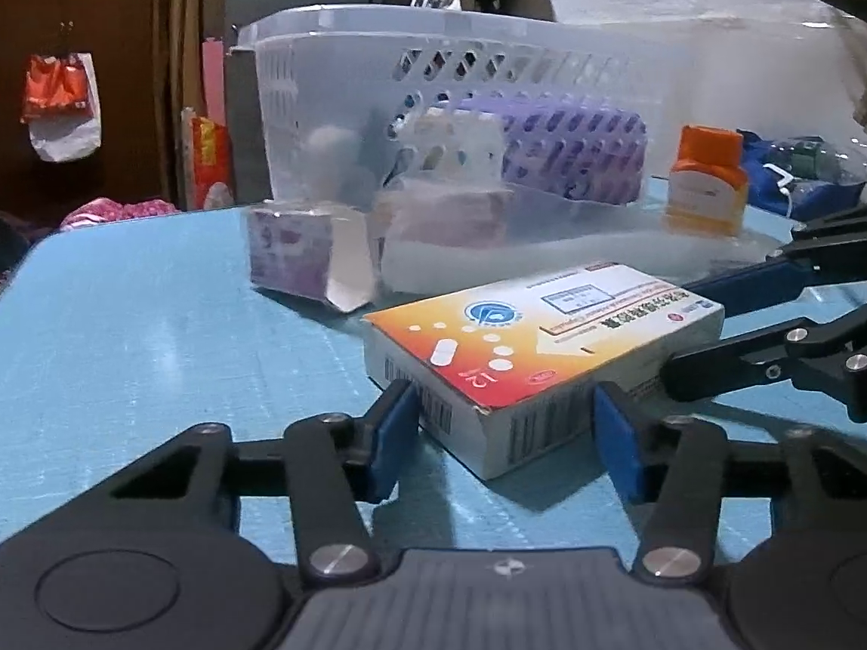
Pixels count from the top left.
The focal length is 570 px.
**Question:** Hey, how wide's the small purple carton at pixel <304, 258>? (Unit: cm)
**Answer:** 4.0 cm.

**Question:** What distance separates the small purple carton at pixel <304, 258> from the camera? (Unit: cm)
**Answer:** 22.8 cm.

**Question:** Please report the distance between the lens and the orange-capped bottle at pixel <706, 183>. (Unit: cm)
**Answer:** 32.3 cm.

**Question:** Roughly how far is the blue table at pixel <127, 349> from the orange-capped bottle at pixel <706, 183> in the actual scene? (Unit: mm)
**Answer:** 316 mm.

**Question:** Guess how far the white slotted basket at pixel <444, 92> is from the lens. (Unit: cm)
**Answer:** 26.6 cm.

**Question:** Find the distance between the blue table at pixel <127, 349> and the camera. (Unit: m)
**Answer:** 0.188 m.

